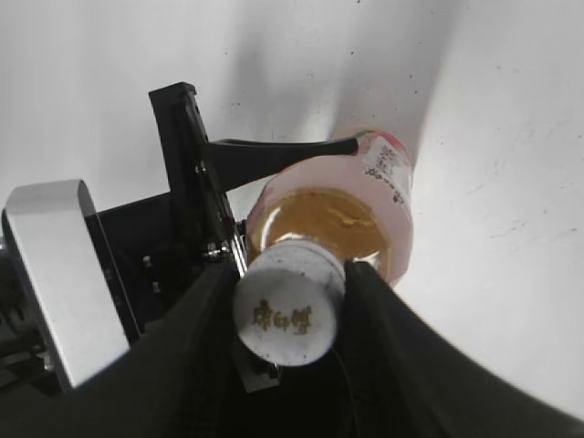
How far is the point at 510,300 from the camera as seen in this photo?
0.309 m

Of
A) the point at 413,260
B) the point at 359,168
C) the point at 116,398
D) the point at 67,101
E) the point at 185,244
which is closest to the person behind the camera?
the point at 116,398

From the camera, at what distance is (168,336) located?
8.3cm

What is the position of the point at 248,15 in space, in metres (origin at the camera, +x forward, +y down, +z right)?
(0.312, -0.129, -0.032)

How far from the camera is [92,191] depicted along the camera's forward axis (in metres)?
0.390

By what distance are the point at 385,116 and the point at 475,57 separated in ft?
0.211

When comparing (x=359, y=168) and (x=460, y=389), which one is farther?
(x=359, y=168)

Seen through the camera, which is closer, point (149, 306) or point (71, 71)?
point (149, 306)

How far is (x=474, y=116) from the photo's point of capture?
0.941 ft

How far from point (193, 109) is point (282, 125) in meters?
0.117

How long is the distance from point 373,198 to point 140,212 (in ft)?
0.356

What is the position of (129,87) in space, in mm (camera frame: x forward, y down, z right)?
(354, -91, -130)

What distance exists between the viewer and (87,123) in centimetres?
37.4

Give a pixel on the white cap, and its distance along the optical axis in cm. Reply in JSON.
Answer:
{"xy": [287, 315], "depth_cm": 10.7}

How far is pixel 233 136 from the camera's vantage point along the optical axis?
0.339 m

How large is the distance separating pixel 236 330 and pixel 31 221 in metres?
0.076

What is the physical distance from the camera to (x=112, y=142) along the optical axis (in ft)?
1.219

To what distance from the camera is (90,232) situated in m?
0.145
